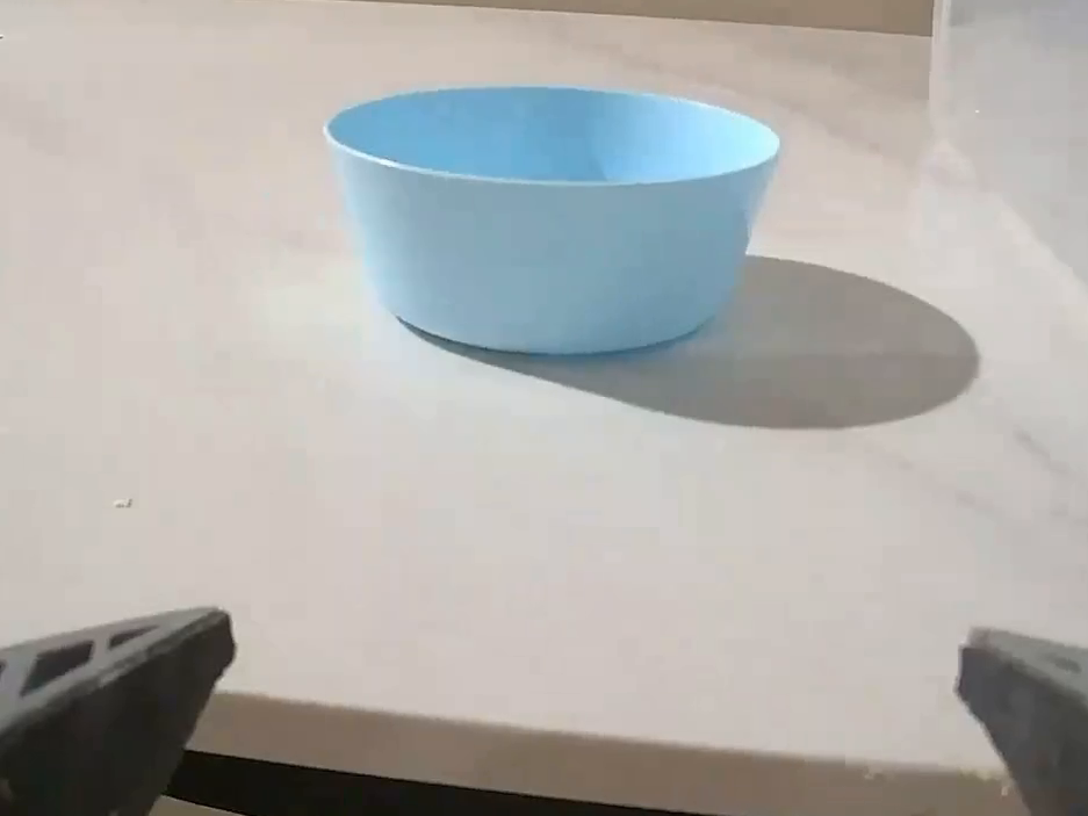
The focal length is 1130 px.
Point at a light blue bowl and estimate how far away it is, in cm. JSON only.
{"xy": [526, 215], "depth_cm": 24.6}
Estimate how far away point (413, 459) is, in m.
0.225
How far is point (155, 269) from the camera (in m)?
0.319
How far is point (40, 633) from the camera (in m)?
0.166
